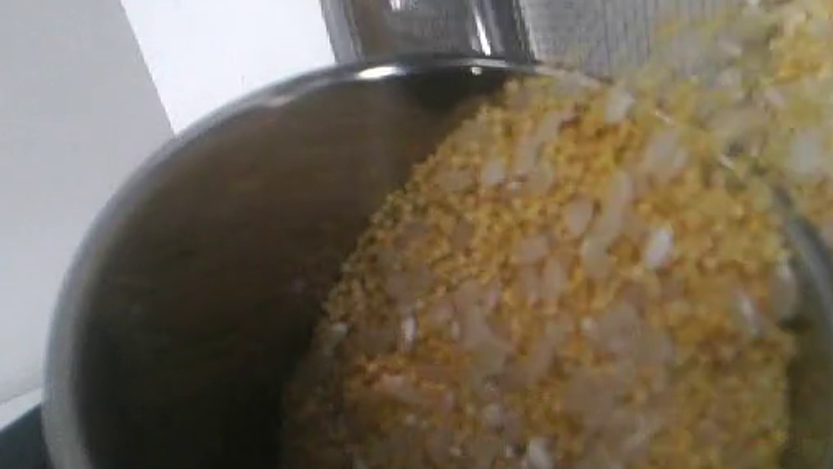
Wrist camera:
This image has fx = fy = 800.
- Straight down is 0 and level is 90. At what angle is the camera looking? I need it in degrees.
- ~60 deg
